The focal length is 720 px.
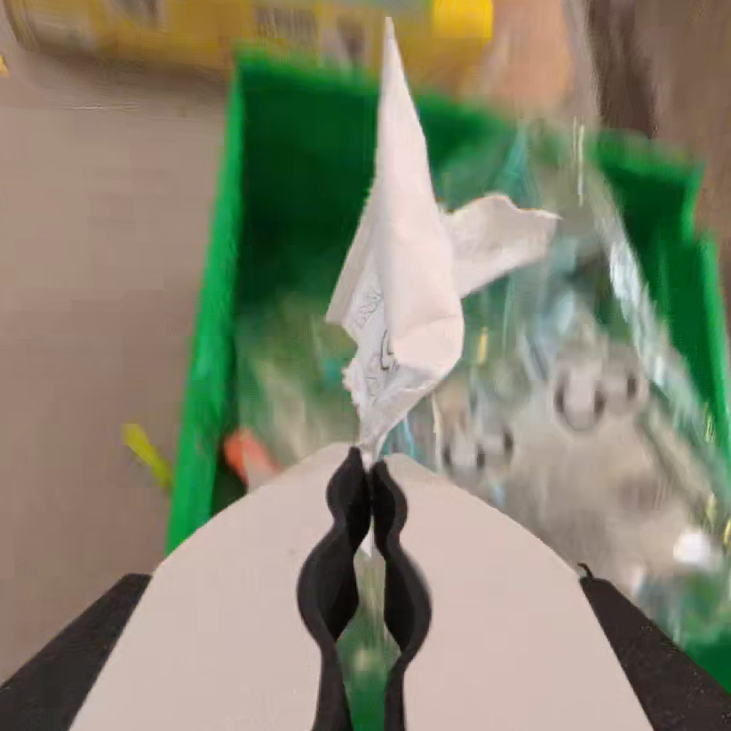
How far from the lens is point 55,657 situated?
0.076 m

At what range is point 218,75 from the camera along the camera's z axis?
469mm

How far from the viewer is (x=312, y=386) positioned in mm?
345

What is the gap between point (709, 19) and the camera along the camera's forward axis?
6.154 feet

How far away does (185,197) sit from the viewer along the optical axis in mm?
424

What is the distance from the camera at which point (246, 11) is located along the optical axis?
1.437 feet

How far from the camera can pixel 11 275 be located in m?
0.377
